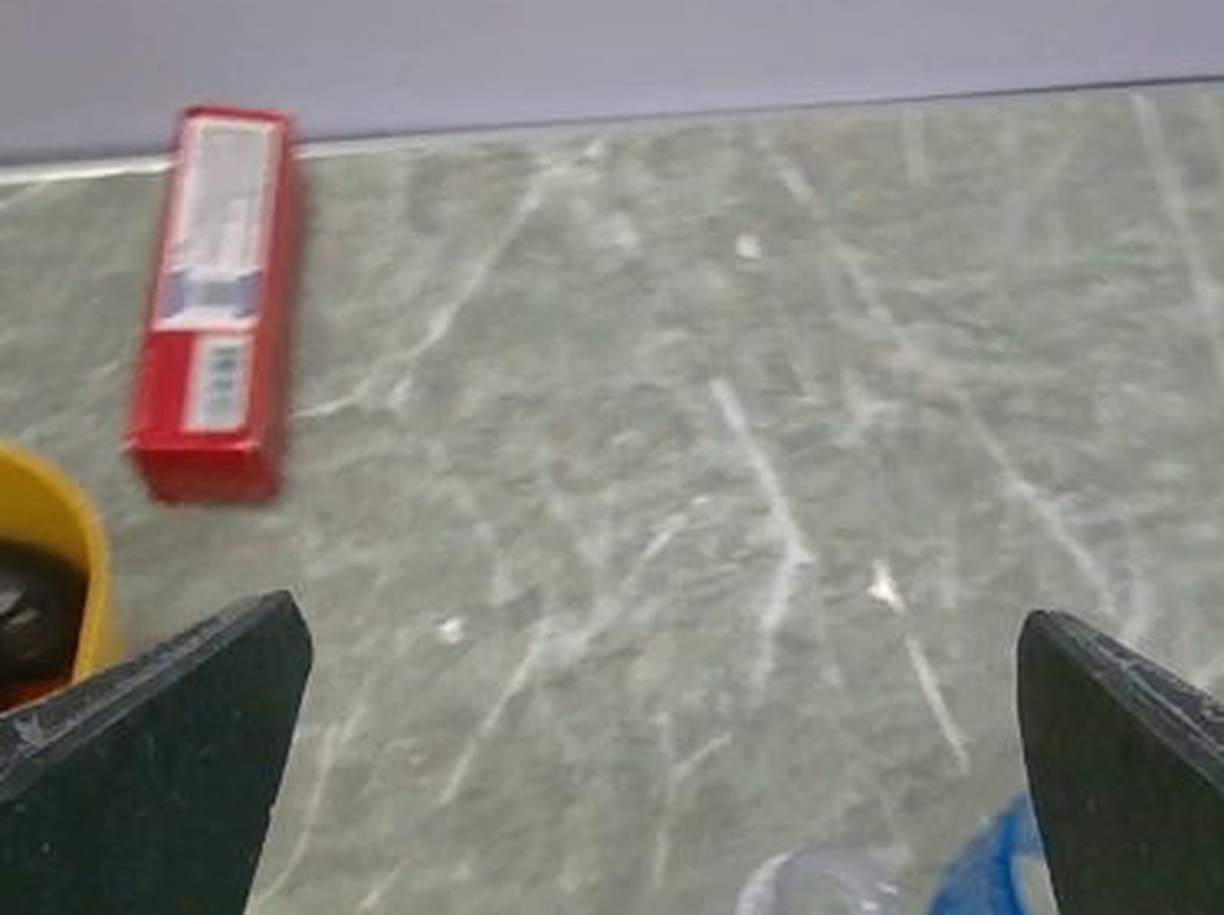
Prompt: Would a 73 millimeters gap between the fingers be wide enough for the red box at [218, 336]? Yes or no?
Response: yes

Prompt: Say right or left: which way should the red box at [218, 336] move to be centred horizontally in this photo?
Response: right

